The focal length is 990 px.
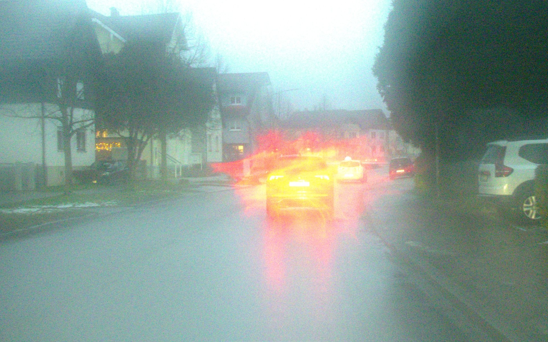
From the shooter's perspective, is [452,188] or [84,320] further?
[452,188]

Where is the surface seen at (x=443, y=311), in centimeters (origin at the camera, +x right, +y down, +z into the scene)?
(162, 133, 943)

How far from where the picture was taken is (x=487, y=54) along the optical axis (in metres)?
21.2

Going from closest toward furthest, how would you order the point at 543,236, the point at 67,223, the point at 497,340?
1. the point at 497,340
2. the point at 543,236
3. the point at 67,223

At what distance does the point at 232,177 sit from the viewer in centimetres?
6492

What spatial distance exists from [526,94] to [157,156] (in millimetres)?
54096

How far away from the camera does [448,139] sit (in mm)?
29421

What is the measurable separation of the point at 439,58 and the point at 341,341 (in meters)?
14.8

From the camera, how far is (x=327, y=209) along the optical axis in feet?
82.4

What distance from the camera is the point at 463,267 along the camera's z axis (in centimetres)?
1241

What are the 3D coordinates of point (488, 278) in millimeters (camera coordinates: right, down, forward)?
(2378, 1184, 10906)

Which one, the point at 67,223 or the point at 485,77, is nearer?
the point at 485,77

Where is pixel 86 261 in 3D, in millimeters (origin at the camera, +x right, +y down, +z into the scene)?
(-2718, 1307, 14264)

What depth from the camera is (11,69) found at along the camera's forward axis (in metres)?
22.2

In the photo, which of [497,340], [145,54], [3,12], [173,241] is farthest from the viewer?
[145,54]

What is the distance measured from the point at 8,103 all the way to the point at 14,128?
4.42 feet

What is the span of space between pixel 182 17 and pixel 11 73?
102 ft

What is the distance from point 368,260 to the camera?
14147 mm

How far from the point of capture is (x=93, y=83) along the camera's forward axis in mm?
37881

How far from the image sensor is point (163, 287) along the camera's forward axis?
1119cm

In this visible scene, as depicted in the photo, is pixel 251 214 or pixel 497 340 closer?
pixel 497 340

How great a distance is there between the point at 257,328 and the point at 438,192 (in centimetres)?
2749

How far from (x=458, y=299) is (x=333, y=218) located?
49.7ft
